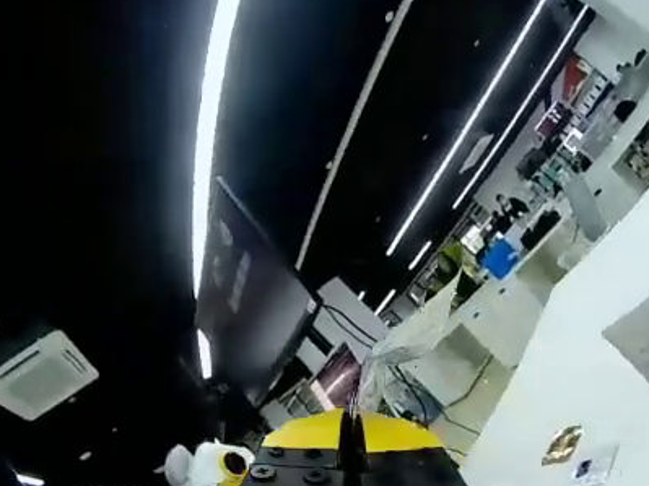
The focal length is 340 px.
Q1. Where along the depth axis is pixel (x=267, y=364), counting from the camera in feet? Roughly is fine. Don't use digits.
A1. three feet

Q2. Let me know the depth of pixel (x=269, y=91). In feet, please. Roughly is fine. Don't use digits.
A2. eight feet

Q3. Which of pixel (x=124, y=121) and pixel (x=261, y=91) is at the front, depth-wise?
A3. pixel (x=124, y=121)

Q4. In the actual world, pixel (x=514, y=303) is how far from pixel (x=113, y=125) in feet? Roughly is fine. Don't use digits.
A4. ten feet

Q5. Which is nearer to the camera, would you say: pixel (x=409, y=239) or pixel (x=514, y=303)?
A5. pixel (x=514, y=303)

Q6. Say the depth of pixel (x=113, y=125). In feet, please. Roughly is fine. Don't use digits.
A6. six feet

